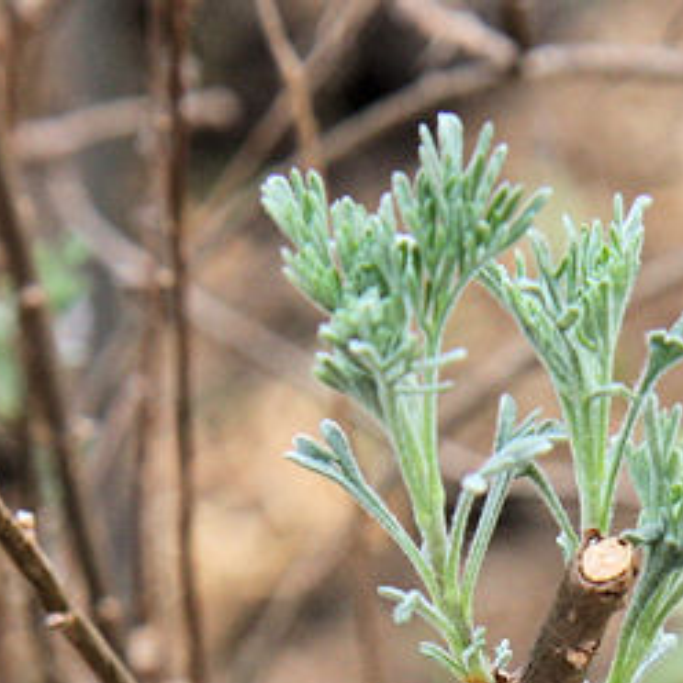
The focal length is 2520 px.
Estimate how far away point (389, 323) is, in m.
0.253
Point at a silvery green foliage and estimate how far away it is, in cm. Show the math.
Position in the image: (406, 356)
Endpoints: (422, 130), (450, 670)
Size in pixels = √((450 − 422)² + (670 − 130)²) = 541 px
Actual size ≈ 5.4 cm
Distance = focal length × actual size / size in pixels = 2520 × 5.4 / 541 = 25.2 cm
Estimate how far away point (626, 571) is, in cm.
25.3
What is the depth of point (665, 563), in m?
0.256
